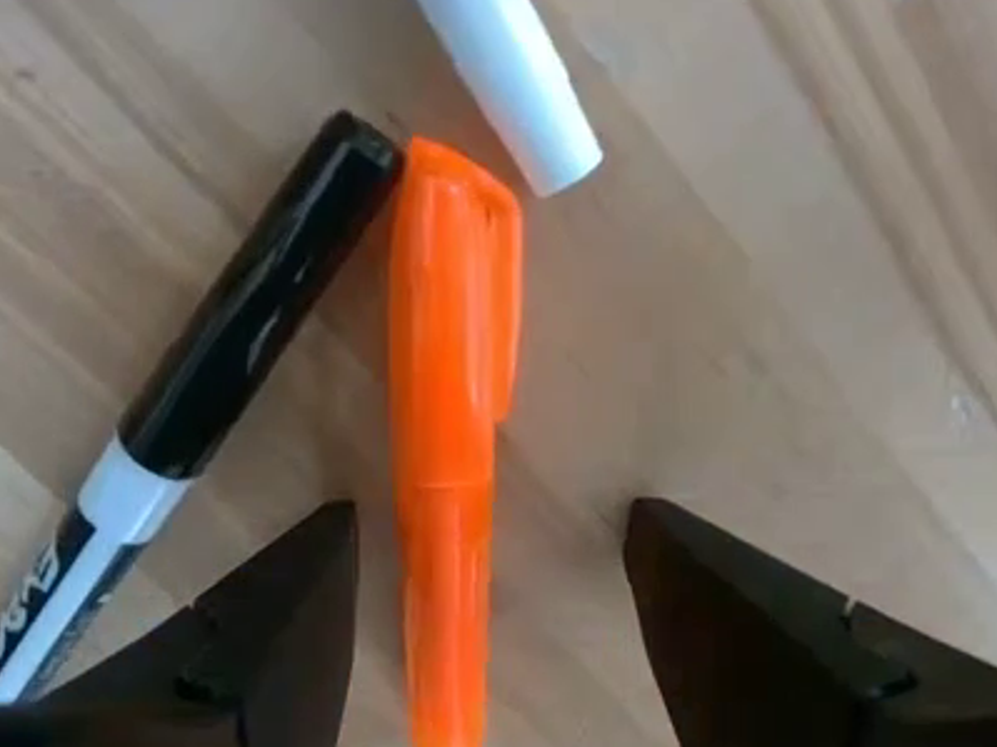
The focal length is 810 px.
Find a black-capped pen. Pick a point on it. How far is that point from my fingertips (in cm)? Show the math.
Where the fingertips would meet: at (504, 530), depth ~ 10.9 cm
Black-capped pen: at (213, 393), depth ~ 9.5 cm
Forward = object depth - fingertip depth = 9.5 - 10.9 = -1.4 cm
Right of the fingertips ~ -3.5 cm
Down from the fingertips ~ -1.8 cm
Distance = sqrt(forward**2 + right**2 + down**2) = sqrt((-1.4)**2 + (-3.5)**2 + (-1.8)**2) = 4.2 cm
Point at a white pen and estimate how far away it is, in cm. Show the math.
Position in the image: (486, 56)
Edges: (461, 76), (546, 28)
Size in pixels = sqrt((546 - 461)**2 + (76 - 28)**2) = 98 px
Actual size ~ 1.0 cm
Distance = focal length * actual size / size in pixels = 810 * 1.0 / 98 = 8.3 cm
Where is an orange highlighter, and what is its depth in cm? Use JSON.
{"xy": [451, 443], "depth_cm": 9.6}
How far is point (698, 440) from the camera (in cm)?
10.8
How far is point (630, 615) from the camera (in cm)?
11.7
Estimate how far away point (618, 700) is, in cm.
12.2
